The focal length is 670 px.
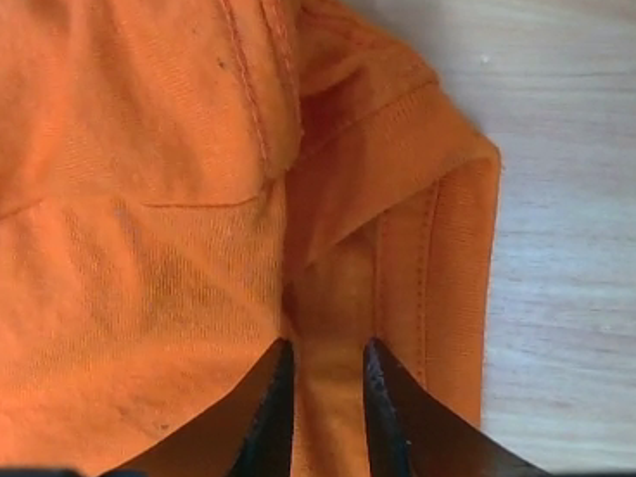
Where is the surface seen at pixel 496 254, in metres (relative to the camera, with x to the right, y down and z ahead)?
(0.038, 0.004, 0.142)

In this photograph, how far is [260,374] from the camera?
0.398ft

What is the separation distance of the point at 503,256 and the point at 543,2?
51mm

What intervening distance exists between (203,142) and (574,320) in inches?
3.44

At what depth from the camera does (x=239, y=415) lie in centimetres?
10.0

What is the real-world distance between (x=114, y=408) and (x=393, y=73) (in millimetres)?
92

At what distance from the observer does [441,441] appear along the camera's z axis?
0.088 meters

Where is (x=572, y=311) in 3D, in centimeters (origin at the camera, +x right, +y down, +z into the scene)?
(5.5, 1.6, 14.3)

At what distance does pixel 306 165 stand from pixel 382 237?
2.2 centimetres

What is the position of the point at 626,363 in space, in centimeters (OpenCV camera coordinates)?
(6.8, 2.8, 14.5)

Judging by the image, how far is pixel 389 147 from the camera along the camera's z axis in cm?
12.9

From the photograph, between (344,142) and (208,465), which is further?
(344,142)

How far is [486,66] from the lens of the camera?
13.3 cm

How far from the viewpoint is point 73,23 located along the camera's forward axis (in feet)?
0.374

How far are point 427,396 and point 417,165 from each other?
46mm

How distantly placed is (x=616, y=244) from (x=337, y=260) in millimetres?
59

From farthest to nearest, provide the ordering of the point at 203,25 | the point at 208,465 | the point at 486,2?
1. the point at 486,2
2. the point at 203,25
3. the point at 208,465

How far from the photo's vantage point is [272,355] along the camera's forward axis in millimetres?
133

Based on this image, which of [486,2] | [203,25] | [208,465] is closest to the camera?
[208,465]

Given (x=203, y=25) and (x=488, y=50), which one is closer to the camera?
(x=203, y=25)

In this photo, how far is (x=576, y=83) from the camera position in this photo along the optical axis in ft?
0.434

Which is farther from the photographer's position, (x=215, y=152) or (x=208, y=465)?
(x=215, y=152)

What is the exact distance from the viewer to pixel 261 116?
0.366 ft
